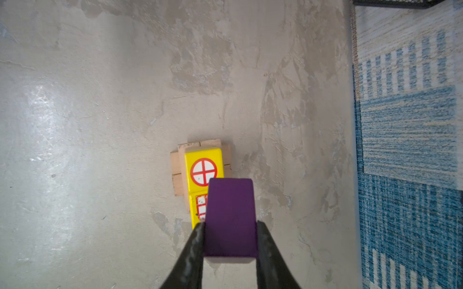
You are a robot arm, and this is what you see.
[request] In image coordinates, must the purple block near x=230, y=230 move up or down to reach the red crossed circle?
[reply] Up.
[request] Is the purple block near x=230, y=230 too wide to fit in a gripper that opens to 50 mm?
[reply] No.
